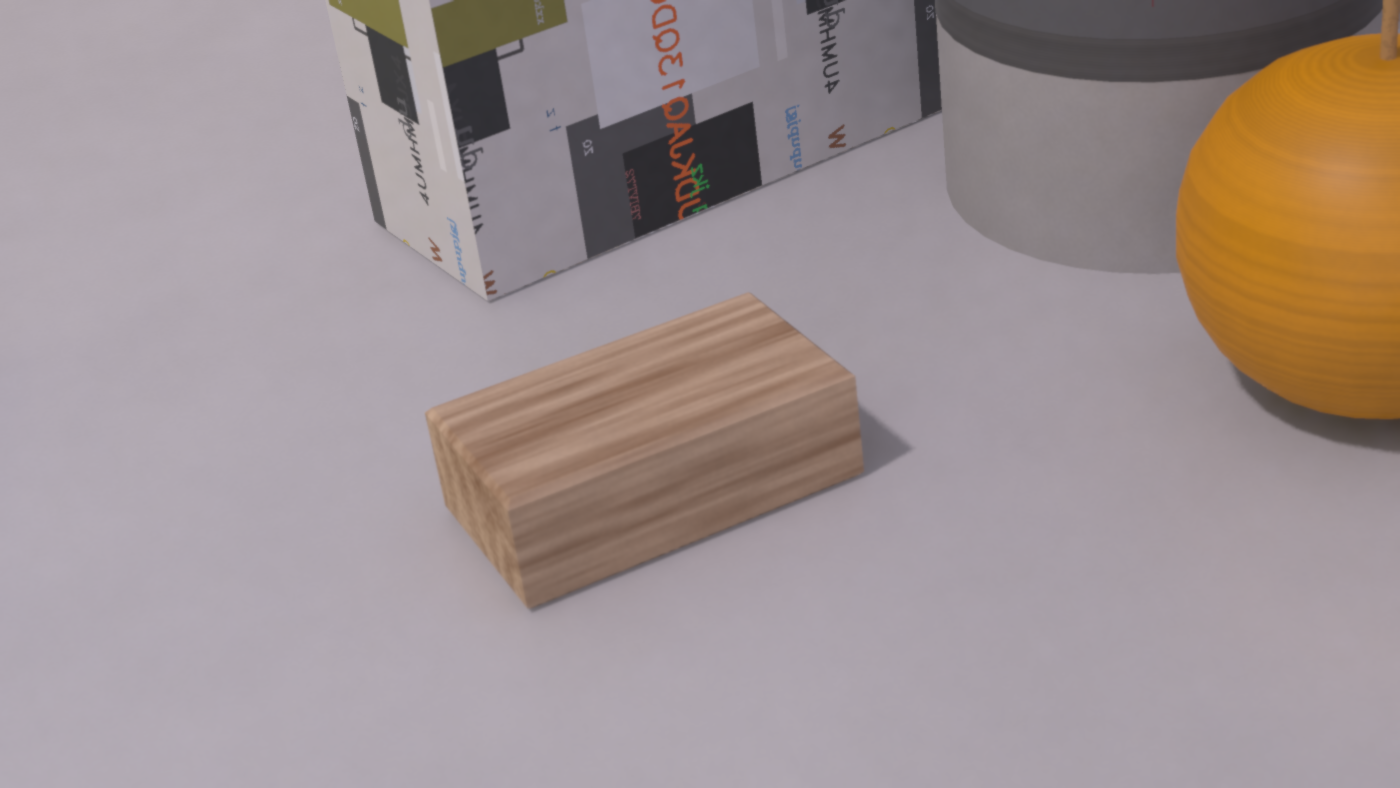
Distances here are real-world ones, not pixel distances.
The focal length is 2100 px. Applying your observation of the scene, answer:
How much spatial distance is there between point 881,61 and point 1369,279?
0.535 feet

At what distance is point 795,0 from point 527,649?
17.2cm

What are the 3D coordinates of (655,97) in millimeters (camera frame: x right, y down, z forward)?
(-9, -60, 428)

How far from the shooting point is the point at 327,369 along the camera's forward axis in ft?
1.34

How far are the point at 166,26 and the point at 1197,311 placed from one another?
0.34 meters

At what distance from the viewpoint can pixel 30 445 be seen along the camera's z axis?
0.40 metres

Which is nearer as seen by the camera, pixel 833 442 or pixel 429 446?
pixel 833 442

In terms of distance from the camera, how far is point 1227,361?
374mm

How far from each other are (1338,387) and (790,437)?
8.8cm

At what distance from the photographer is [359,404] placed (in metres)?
0.40

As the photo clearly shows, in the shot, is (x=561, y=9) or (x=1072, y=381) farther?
(x=561, y=9)

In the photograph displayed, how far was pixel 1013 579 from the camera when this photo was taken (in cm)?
32.9

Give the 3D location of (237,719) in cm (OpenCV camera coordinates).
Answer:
(-7.1, 5.0, 32.2)

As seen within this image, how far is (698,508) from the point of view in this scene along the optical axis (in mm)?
343

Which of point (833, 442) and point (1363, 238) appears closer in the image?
point (1363, 238)

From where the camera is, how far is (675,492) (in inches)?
13.34

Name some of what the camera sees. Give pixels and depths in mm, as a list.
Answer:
- block (644, 445): 334 mm

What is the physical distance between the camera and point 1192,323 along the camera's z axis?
0.39m
